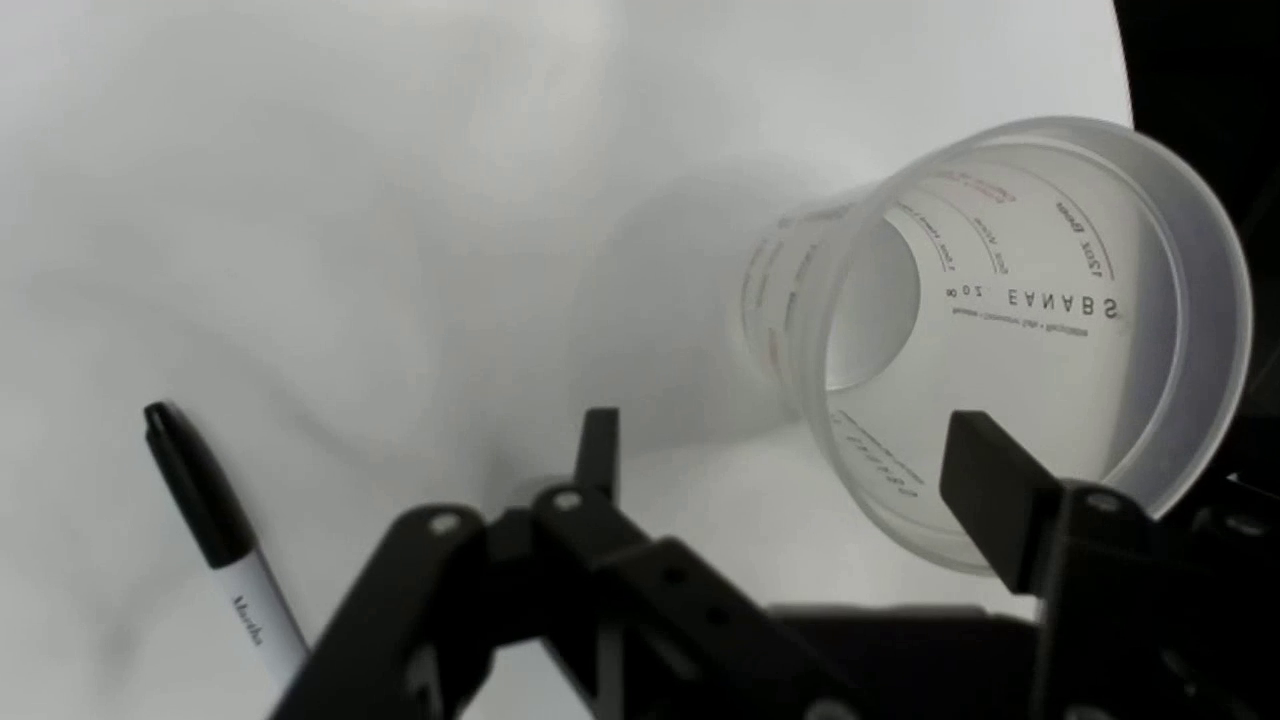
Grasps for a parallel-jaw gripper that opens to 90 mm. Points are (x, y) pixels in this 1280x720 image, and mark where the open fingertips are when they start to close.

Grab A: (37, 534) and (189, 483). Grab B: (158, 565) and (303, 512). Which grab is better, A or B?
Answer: B

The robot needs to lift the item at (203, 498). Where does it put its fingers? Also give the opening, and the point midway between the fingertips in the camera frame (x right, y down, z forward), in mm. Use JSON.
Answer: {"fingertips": [[168, 565], [292, 507]], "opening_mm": 44, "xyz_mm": [-136, 57, 240]}

